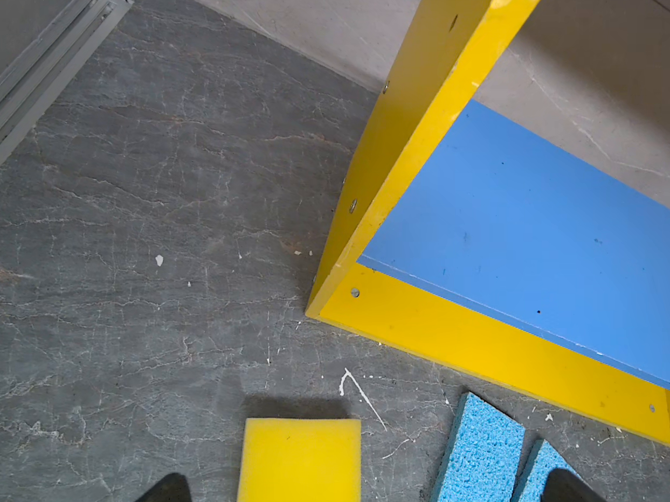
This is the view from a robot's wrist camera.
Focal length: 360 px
Input: From the camera's view, which way should the gripper move to reach the yellow foam sponge at pixel [302, 455]: right or left?
Output: Left
Input: If columns are counted from the image's left edge, is the light blue sponge at pixel [474, 485]'s column number minus the yellow foam sponge at pixel [302, 455]'s negative or positive?
Output: Positive
Input: For someone facing the lens head-on, which arm, left or right, would have to reach across their body to touch the light blue sponge at pixel [474, 485]?
Output: Right
